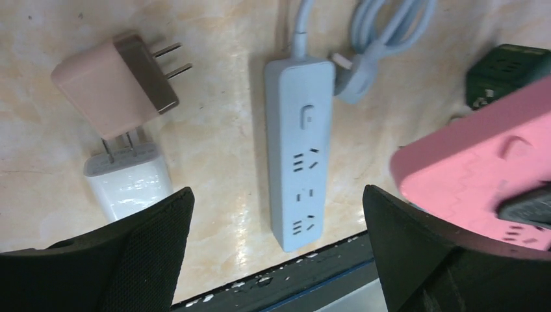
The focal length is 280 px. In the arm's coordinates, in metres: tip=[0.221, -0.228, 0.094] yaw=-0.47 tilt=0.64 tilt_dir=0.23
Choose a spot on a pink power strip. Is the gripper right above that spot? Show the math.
Pink power strip: pixel (477, 162)
Where the gripper would land: (225, 138)
Offset right in the image ≈ 0.113 m
Offset up in the image ≈ 0.007 m (measured parallel to the ground, though from here the point appears below the landing spot)
Image right, in the arm's axes = (cos(yaw), sin(yaw)) = (cos(-0.47), sin(-0.47)) = (0.892, -0.453)
Image up, in the arm's axes = (-sin(yaw), cos(yaw)) = (0.453, 0.892)
Move = offset right × image right + offset up × image up = 0.113 × (0.892, -0.453) + 0.007 × (0.453, 0.892) = (0.104, -0.045) m
Goal = tip + move = (0.221, -0.228) + (0.104, -0.045) = (0.325, -0.273) m
Distance to move = √(0.104² + (-0.045)²) = 0.113 m
Lined up (within 0.02 m)? 0.113 ≥ 0.02, so no
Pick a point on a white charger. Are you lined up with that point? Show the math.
White charger: pixel (125, 173)
Where the gripper would land: (225, 138)
Offset right in the image ≈ -0.070 m
Offset up in the image ≈ 0.003 m
Image right, in the arm's axes = (cos(yaw), sin(yaw)) = (cos(-0.47), sin(-0.47)) = (0.892, -0.453)
Image up, in the arm's axes = (-sin(yaw), cos(yaw)) = (0.453, 0.892)
Move = offset right × image right + offset up × image up = -0.070 × (0.892, -0.453) + 0.003 × (0.453, 0.892) = (-0.061, 0.034) m
Goal = tip + move = (0.221, -0.228) + (-0.061, 0.034) = (0.160, -0.194) m
Distance to move = √((-0.061)² + 0.034²) = 0.070 m
Lined up (within 0.02 m)? 0.070 ≥ 0.02, so no
